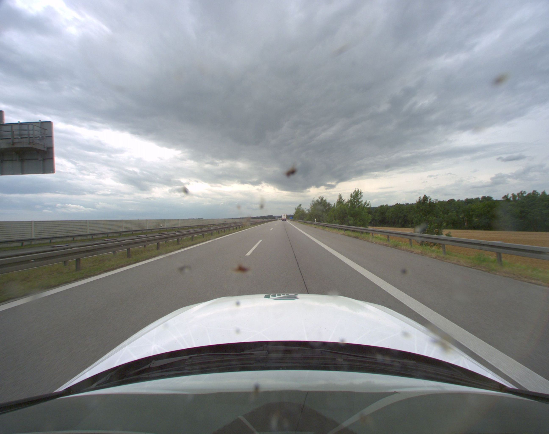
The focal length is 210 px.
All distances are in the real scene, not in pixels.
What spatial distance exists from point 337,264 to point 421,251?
4.43 metres

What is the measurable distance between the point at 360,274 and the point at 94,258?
9.94 metres

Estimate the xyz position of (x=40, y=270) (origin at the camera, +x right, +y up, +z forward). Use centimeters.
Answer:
(-704, -161, 607)

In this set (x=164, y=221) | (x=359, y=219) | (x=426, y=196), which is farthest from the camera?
(x=164, y=221)

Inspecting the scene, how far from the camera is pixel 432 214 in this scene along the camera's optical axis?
18808mm

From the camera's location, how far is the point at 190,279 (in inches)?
202

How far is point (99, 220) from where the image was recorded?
81.6 ft

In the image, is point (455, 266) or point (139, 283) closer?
point (139, 283)

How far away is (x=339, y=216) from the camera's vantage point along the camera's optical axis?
3632cm

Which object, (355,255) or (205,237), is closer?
(355,255)

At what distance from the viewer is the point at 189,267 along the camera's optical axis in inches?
256

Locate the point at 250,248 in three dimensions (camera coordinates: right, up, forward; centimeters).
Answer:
(-138, -162, 1037)

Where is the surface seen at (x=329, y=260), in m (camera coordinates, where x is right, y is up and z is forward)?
(1.79, -1.53, 7.18)

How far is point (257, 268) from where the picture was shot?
20.4 feet

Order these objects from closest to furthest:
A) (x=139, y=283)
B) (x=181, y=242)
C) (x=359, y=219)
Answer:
(x=139, y=283) < (x=181, y=242) < (x=359, y=219)

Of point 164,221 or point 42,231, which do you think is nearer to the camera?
point 42,231

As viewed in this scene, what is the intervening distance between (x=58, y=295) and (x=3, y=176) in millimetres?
18412

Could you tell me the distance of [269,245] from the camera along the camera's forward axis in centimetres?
1150

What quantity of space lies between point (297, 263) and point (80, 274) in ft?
20.4

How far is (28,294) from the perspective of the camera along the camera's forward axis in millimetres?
4241

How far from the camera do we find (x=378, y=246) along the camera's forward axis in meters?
10.1

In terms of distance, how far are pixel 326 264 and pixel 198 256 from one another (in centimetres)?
502

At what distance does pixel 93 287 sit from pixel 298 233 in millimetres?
16330
